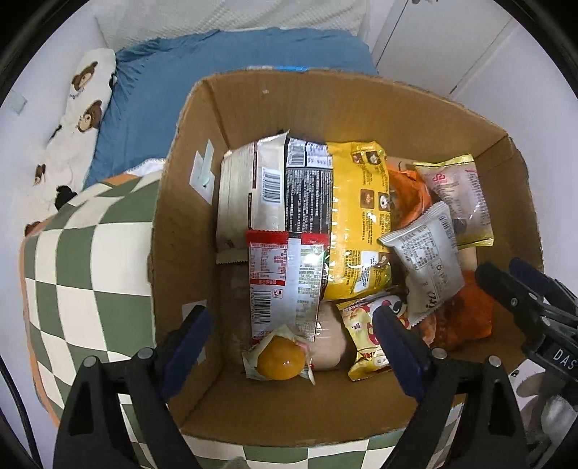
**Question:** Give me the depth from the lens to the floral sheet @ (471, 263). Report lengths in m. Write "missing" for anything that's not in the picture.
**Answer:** missing

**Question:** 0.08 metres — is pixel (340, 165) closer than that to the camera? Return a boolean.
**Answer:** False

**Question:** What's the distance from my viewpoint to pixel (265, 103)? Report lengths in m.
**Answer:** 0.159 metres

